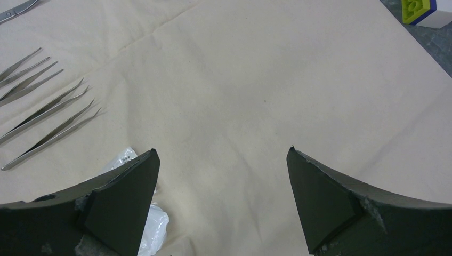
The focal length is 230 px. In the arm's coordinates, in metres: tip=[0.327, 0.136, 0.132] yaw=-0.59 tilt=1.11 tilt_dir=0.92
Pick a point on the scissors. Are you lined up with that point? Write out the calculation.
Scissors: pixel (13, 13)
Going straight down, the gripper lands at: (212, 165)
Gap right in the picture: about -0.247 m
Gap up in the picture: about 0.185 m
Picture right, in the arm's axes = (cos(yaw), sin(yaw)) = (cos(-0.59), sin(-0.59)) = (0.831, -0.556)
Picture up, in the arm's axes = (-sin(yaw), cos(yaw)) = (0.556, 0.831)
Move = gap right * picture right + gap up * picture up = -0.247 * (0.831, -0.556) + 0.185 * (0.556, 0.831) = (-0.102, 0.291) m
Goal = tip + move = (0.327, 0.136) + (-0.102, 0.291) = (0.225, 0.427) m
Distance to move = sqrt((-0.102)^2 + 0.291^2) = 0.308 m
Lined up (within 0.02 m)? 0.308 >= 0.02, so no
